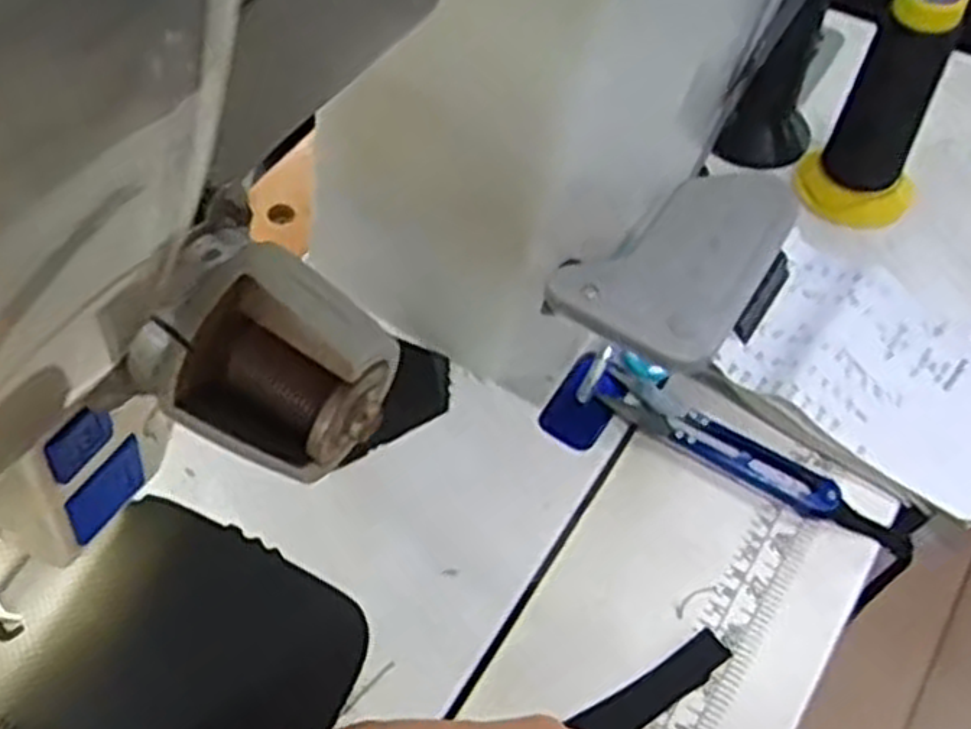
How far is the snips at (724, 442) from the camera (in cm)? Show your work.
Endpoints: (603, 370), (834, 517)
Actual size ≈ 12.8 cm
Size in pixels = sqrt((834 - 603)^2 + (517 - 370)^2) = 274 px
Focal length ≈ 1030 px
Depth = focal length * actual size / size in pixels = 1030 * 12.8 / 274 = 48.1 cm
